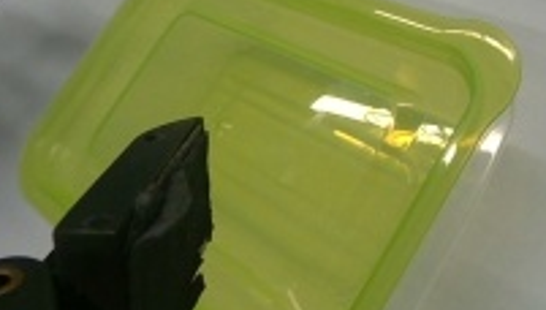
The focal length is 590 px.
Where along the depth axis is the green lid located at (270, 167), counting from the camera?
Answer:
about 0.228 m
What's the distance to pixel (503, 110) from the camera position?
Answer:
about 0.185 m
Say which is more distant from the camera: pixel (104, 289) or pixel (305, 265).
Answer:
pixel (305, 265)
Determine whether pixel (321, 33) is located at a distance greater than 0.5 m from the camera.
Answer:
nope
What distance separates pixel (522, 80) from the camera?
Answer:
about 0.190 m
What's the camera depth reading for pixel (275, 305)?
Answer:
about 0.205 m
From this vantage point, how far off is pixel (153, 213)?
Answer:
about 0.082 m
